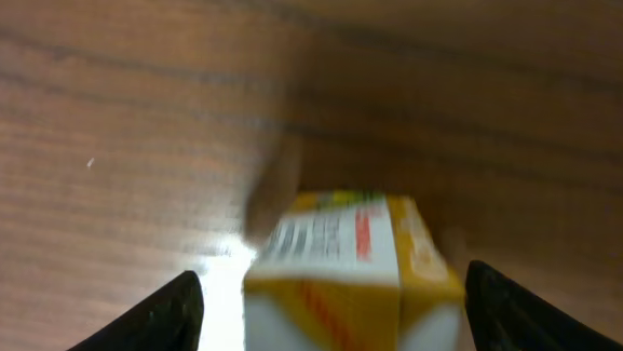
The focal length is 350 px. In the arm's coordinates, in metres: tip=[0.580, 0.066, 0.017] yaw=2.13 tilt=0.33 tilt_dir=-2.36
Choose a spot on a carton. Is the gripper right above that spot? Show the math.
Carton: at (355, 295)
Where the gripper would land: (329, 269)
Error right in the image ~ 0.008 m
Error up in the image ~ 0.019 m, ignoring height (the point only appears below the landing spot because of the viewpoint)
Image right, in the arm's axes = (cos(yaw), sin(yaw)) = (cos(2.13), sin(2.13)) = (-0.531, 0.848)
Image up, in the arm's axes = (-sin(yaw), cos(yaw)) = (-0.848, -0.531)
Move = error right * image right + error up * image up = 0.008 * (-0.531, 0.848) + 0.019 * (-0.848, -0.531) = (-0.020, -0.003) m
Target = tip + move = (0.580, 0.066) + (-0.020, -0.003) = (0.560, 0.063) m
Distance to move = sqrt((-0.020)**2 + (-0.003)**2) = 0.02022 m
Lined up (within 0.02 m)? 0.02022 >= 0.02, so no
